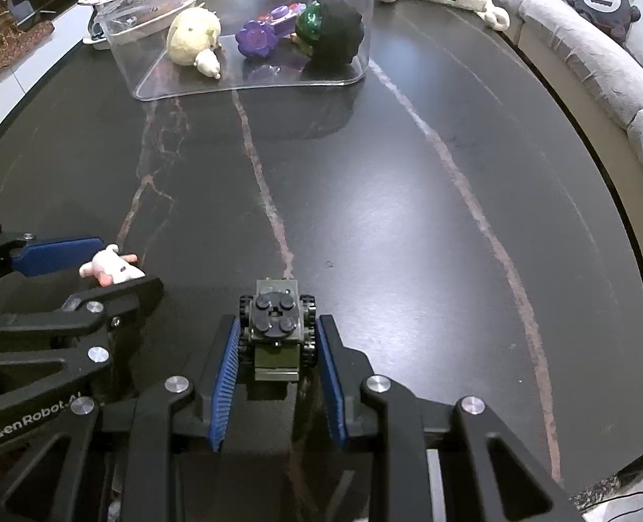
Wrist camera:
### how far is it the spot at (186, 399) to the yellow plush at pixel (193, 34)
Roughly 240 millimeters.

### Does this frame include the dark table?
Yes.

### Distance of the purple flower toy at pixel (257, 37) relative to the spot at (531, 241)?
Roughly 239 millimeters.

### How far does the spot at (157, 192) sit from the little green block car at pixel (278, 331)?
Roughly 140 millimeters.

